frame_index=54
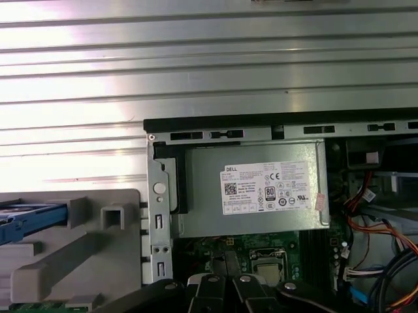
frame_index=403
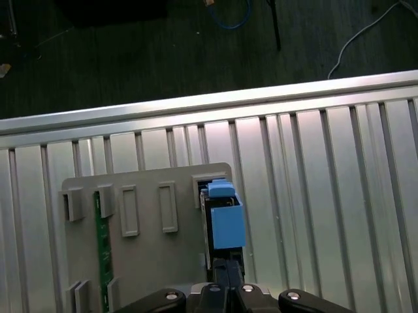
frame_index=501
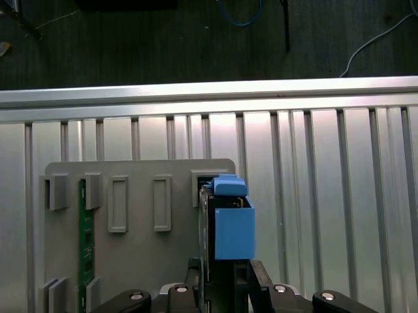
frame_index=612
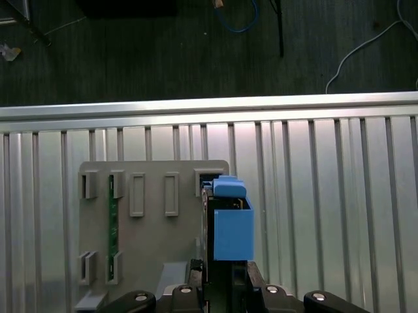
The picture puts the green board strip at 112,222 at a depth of 33.6 centimeters.
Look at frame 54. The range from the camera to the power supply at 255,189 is 22.3 centimeters.
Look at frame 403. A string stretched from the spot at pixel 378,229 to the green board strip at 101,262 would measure 34.0 centimeters.
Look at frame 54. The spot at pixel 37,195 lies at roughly 37.0 centimeters from the camera.
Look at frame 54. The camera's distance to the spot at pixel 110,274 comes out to 36.6 centimeters.
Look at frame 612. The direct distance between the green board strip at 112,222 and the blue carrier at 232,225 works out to 25.7 centimeters.
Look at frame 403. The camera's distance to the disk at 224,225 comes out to 16.3 centimeters.
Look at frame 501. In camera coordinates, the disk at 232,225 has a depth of 13.0 centimeters.
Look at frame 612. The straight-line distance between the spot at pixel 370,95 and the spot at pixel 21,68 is 139.6 centimeters.
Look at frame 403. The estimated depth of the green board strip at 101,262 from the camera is 28.4 centimeters.
